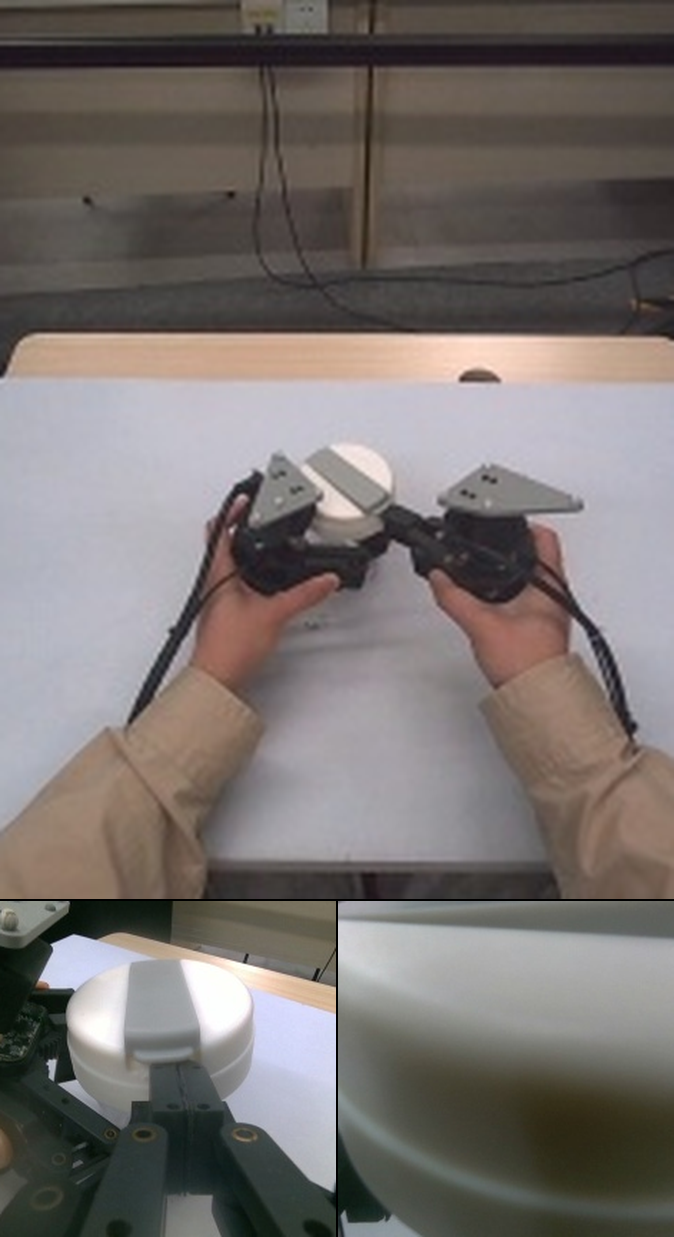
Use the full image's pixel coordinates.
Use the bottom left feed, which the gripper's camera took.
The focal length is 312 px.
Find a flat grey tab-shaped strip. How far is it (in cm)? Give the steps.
Position in the image: (160, 1007)
Edges: (126, 1011), (194, 1011)
Apparent size = 194 - 126 = 68 px
Actual size ~ 2.2 cm
Depth = focal length * actual size / apparent size = 312 * 2.2 / 68 = 10.1 cm
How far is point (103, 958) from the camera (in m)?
0.449
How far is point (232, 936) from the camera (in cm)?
144.8
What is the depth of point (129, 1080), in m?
0.094
